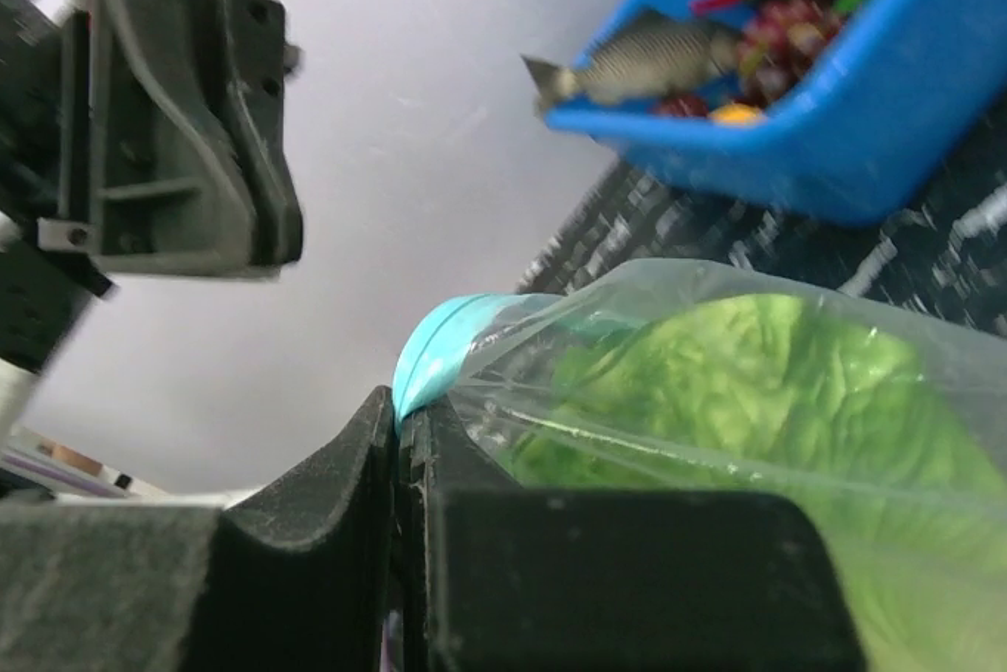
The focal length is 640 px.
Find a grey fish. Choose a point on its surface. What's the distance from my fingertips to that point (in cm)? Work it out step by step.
Where the fingertips would meet: at (402, 398), depth ~ 14.9 cm
Grey fish: at (665, 55), depth ~ 53.9 cm
Forward = object depth - fingertip depth = 53.9 - 14.9 = 39.0 cm
Right of the fingertips ~ 20.1 cm
Down from the fingertips ~ -24.5 cm
Total distance = sqrt(forward**2 + right**2 + down**2) = sqrt(39.0**2 + 20.1**2 + (-24.5)**2) = 50.3 cm
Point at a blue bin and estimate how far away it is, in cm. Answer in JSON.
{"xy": [852, 139], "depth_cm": 33.7}
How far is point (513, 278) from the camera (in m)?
0.727
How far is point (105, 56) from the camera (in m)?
0.199
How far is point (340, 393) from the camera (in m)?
0.786
